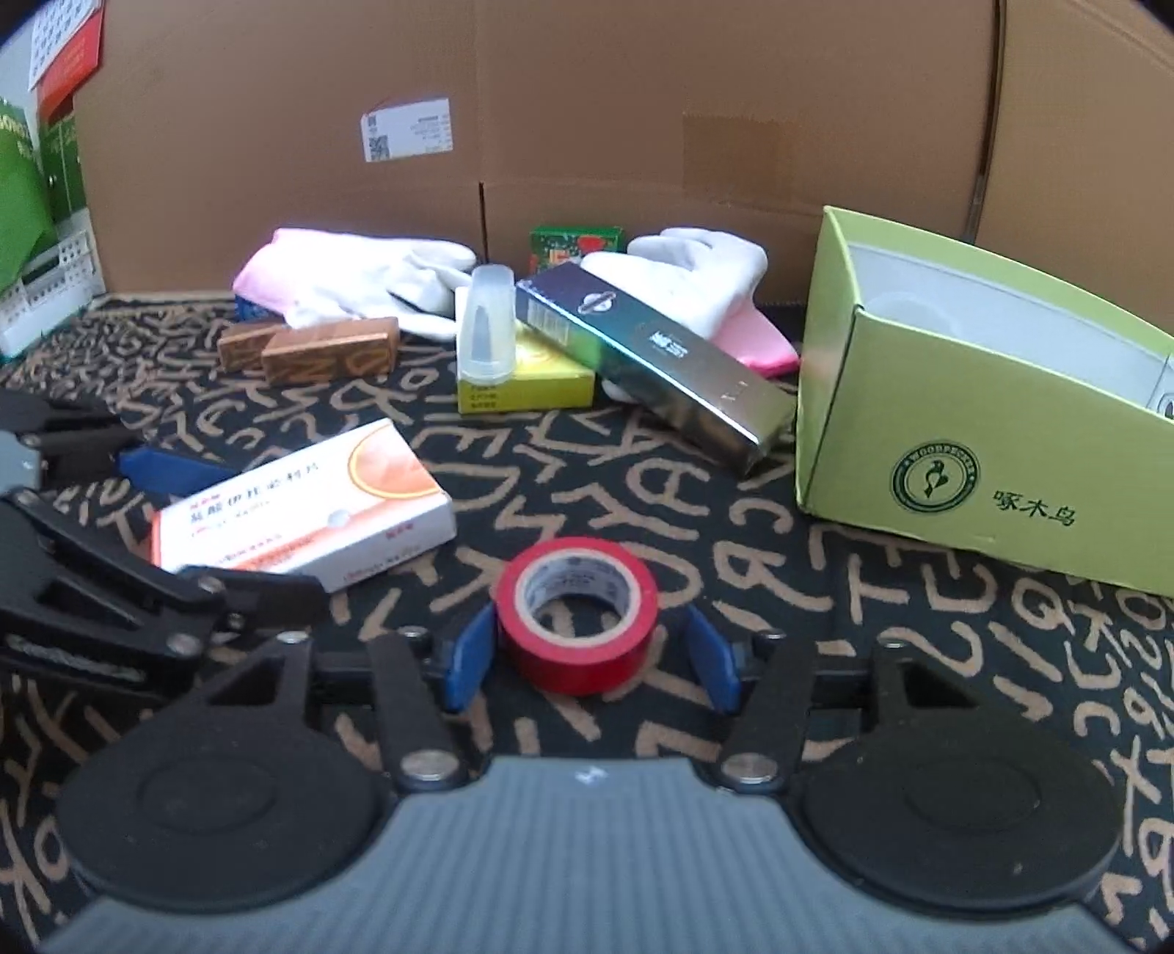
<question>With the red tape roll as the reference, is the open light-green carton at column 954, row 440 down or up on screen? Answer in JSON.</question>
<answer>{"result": "up"}</answer>
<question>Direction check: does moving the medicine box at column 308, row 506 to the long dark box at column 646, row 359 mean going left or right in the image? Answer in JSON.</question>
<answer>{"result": "right"}</answer>
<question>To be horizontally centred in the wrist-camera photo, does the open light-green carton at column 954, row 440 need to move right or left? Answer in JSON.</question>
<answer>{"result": "left"}</answer>
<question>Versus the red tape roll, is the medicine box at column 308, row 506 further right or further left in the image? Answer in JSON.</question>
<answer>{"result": "left"}</answer>
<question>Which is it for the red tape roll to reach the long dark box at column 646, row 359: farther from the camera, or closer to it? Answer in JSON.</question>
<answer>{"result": "farther"}</answer>
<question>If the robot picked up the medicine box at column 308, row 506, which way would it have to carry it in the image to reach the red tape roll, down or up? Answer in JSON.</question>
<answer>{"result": "down"}</answer>
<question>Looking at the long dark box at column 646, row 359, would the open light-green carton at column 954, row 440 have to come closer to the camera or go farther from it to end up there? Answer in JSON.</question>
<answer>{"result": "farther"}</answer>
